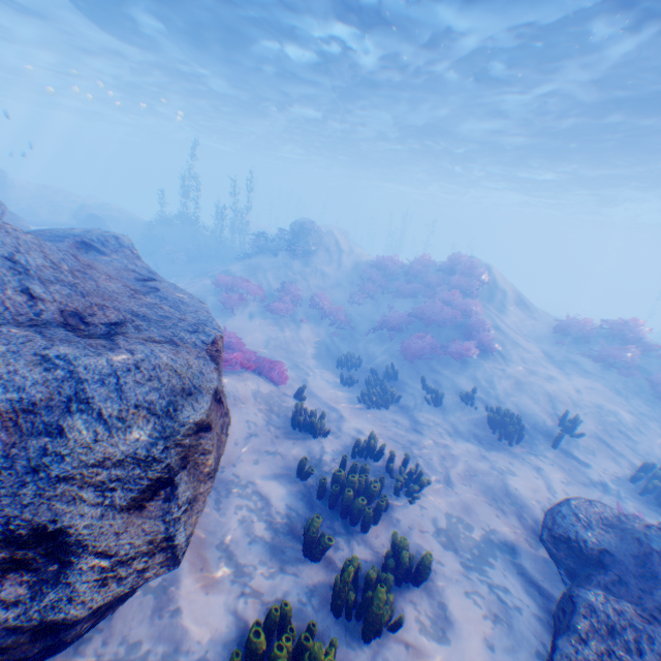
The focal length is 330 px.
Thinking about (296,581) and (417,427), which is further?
(417,427)

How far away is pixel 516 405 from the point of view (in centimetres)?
1107

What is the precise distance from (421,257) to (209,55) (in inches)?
689

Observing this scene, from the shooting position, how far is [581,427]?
1043cm

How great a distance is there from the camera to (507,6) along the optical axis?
36.4 feet

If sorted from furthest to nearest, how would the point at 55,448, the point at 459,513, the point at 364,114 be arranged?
the point at 364,114 → the point at 459,513 → the point at 55,448

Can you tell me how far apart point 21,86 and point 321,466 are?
56.9 m

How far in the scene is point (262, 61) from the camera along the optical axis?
19016mm

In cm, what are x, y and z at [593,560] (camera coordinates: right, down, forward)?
(407, 356, 512)

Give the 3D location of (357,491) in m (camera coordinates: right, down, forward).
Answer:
(0.53, 3.11, 6.39)

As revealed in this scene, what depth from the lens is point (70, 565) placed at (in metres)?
2.55

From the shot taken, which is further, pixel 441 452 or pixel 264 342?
pixel 264 342

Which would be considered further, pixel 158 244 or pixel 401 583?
pixel 158 244

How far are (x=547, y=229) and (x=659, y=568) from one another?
86152 millimetres

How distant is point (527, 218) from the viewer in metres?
62.3

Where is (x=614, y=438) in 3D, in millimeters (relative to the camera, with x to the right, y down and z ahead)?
(8799, 3350, 10258)

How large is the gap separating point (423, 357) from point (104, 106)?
50.0 meters

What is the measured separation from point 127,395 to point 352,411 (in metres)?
8.26

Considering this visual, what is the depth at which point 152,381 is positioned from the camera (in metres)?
3.47

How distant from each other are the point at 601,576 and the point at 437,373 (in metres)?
8.42

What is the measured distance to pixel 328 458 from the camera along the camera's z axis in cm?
754

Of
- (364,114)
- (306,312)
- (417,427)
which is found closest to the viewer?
(417,427)

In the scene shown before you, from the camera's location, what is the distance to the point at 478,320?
14336mm
